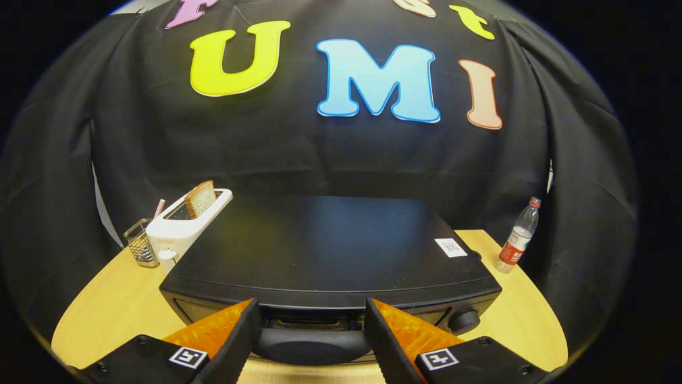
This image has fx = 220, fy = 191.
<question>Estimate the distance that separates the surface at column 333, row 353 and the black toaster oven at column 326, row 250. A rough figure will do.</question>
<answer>11 centimeters</answer>
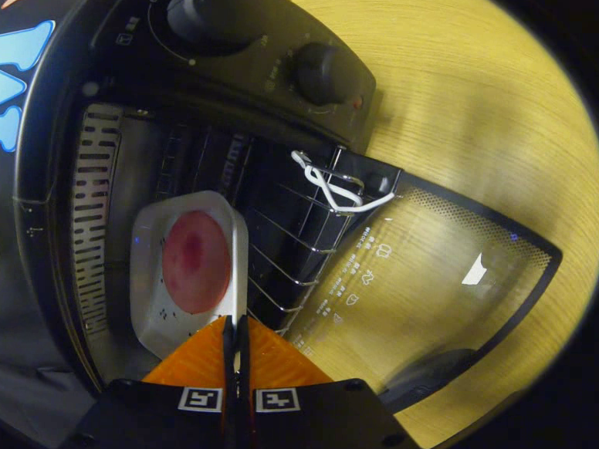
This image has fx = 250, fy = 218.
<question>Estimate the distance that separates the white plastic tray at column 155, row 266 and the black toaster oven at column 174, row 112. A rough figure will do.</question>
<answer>17 centimeters</answer>
